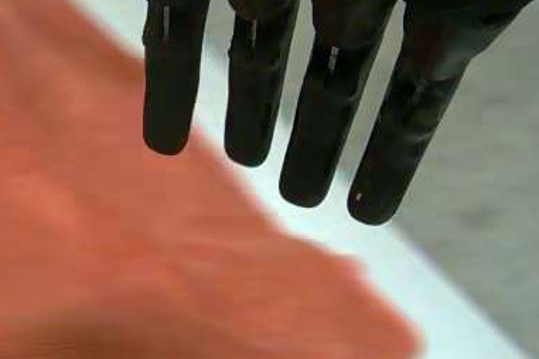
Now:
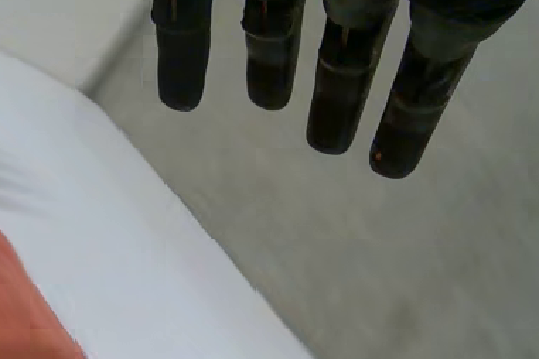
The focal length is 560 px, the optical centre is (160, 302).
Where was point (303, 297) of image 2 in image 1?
[288, 81]
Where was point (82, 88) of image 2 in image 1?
out of view
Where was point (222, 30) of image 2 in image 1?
out of view
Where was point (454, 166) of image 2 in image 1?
out of view
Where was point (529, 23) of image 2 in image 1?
out of view
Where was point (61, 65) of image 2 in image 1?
out of view
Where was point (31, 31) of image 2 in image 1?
out of view
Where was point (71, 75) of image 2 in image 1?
out of view
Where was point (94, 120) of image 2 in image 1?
out of view
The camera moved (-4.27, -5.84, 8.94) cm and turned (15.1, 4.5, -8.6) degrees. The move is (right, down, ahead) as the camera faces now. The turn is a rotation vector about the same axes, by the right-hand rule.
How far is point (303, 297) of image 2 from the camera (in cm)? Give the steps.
Match in image 1: (288, 81)
Lens distortion: small
Corrected for the turn = (288, 81) rotated by (-15.1, -4.5, 8.6) degrees = (255, 257)
Parallax in x = 255 - 303 = -48 px
Pixels from centre = 255 - 160 = 95 px
Depth = (focal length × move right - pixels from centre × move ahead) / parallax = (560 × (-4.27) - 95 × 8.94) / (-48) = (-2391.2 - 849.3) / (-48) = -3240.5 / (-48) = 67.5 cm
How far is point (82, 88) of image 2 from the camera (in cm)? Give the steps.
Match in image 1: out of view, so can't triangulate
Depth by eye ≈ 88.1 cm
